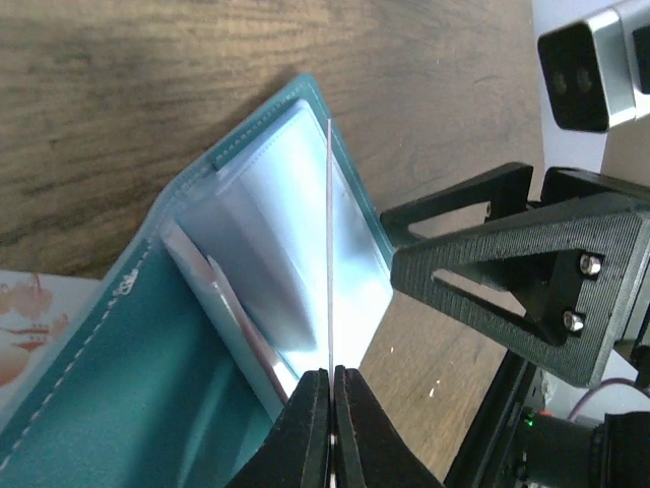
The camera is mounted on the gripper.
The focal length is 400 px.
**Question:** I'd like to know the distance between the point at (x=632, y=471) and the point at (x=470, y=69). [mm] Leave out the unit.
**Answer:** 333

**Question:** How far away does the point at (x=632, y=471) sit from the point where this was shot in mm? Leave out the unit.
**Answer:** 302

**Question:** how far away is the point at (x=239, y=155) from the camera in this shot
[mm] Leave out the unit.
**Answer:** 126

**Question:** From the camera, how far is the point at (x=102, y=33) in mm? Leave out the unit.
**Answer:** 102

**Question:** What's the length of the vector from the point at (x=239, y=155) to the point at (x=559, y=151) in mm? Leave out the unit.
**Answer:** 552

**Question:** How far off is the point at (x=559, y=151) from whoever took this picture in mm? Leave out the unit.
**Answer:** 544

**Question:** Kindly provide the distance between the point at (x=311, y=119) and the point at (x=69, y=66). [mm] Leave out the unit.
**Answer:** 77

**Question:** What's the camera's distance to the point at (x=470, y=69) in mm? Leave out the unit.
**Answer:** 310

